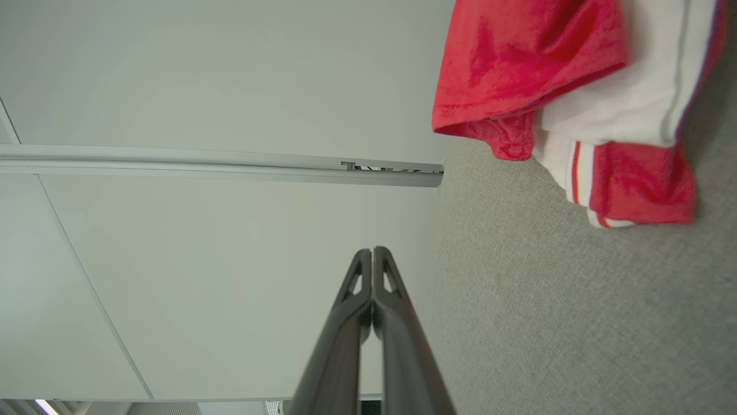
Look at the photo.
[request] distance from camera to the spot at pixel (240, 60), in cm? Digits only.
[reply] 60.5
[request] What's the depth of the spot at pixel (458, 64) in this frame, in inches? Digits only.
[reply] 7.1
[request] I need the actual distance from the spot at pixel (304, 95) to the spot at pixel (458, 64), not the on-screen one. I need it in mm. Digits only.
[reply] 539
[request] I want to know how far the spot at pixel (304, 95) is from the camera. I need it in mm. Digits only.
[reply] 641
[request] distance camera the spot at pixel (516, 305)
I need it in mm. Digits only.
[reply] 205
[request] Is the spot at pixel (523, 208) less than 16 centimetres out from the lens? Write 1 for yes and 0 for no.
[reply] 0
